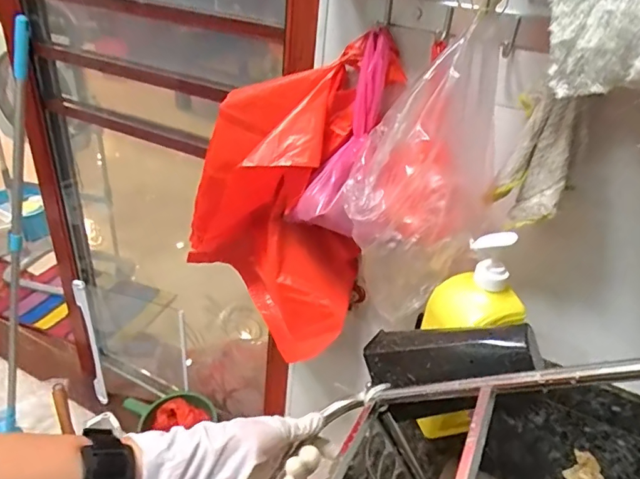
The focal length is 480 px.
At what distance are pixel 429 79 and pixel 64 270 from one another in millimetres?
1998

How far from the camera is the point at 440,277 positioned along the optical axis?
1.911 ft

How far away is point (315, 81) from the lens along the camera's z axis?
630 mm

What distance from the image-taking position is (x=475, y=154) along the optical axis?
507 millimetres

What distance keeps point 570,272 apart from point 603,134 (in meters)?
0.184

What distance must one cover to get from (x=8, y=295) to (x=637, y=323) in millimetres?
2149

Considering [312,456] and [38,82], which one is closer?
[312,456]

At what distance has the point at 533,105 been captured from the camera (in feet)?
1.726

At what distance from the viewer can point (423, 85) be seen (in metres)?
0.467

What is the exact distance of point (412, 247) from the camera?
1.802 feet

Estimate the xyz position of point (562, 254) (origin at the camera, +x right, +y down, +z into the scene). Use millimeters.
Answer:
(319, 19, 627)

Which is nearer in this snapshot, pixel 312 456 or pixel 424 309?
pixel 312 456

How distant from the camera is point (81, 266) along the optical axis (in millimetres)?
2112

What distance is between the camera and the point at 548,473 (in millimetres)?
607

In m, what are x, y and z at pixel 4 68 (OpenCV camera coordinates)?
(-0.949, -0.516, 1.430)

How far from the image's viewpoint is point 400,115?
0.479 m

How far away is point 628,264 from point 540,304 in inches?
4.60

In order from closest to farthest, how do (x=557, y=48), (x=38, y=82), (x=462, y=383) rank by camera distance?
1. (x=557, y=48)
2. (x=462, y=383)
3. (x=38, y=82)

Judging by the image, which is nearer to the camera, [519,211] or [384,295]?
[519,211]

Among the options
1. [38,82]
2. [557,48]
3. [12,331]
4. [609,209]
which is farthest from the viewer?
[12,331]

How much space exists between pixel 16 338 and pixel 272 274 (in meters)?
1.534

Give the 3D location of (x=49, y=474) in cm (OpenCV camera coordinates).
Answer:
(-17.9, 15.5, 31.3)

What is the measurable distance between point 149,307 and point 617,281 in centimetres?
164.0
